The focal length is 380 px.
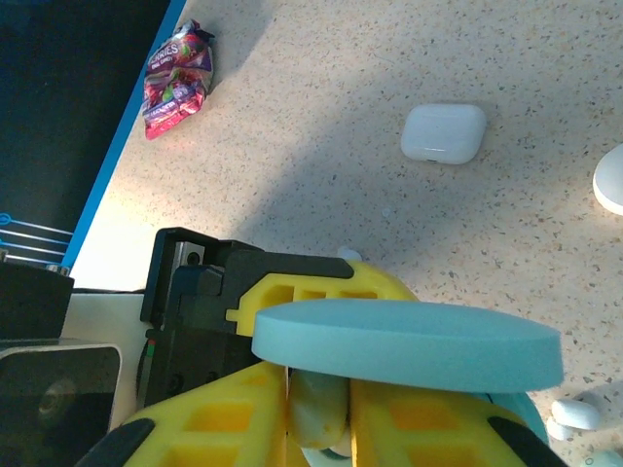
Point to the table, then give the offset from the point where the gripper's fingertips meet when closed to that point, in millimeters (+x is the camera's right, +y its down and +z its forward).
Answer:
[340,145], offset (24, -120, 259)

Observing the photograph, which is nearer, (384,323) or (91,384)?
(384,323)

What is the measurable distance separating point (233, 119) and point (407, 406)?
1.408ft

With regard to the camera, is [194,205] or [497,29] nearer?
[497,29]

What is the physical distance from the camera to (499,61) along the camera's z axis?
0.29 meters

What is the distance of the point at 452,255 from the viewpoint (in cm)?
27.4

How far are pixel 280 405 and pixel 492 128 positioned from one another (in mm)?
272

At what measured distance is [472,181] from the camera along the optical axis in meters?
0.28

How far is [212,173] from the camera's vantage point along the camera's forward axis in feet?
1.46

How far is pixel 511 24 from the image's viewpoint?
0.29 metres

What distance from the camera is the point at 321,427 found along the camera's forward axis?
80 millimetres

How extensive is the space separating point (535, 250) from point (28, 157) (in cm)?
65.2

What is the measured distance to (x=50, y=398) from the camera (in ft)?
0.26

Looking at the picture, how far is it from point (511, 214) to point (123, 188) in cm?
51.1

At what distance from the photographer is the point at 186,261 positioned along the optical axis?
136 millimetres

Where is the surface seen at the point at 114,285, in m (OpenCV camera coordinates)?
(-0.266, 0.064, 0.507)

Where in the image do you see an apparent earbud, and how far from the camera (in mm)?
[574, 414], 206 mm

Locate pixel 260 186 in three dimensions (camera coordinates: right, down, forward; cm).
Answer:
(-5.5, -5.3, 39.8)
